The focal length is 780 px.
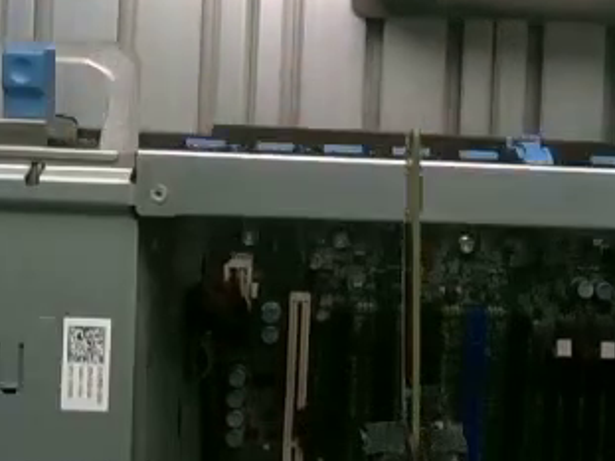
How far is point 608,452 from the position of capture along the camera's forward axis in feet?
1.205

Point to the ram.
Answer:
[416, 274]

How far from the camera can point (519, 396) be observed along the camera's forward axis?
0.366 meters

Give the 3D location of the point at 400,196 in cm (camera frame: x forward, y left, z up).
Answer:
(21.0, -2.5, 0.9)

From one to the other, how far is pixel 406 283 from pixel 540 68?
12.8cm

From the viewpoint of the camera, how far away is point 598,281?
0.357 meters

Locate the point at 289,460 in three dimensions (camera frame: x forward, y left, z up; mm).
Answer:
(359, 7, -103)

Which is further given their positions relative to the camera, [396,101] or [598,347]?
[396,101]

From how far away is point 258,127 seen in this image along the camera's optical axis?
368 millimetres

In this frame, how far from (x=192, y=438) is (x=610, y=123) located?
0.247 metres

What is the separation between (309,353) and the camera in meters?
0.363

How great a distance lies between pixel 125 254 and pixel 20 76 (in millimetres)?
56

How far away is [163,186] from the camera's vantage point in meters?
0.212

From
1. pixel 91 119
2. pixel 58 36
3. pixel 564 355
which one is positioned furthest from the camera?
pixel 58 36

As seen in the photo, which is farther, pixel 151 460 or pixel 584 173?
pixel 151 460

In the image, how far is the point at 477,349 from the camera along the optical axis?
1.187 feet

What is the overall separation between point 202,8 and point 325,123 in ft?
0.264

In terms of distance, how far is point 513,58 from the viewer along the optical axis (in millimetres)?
375
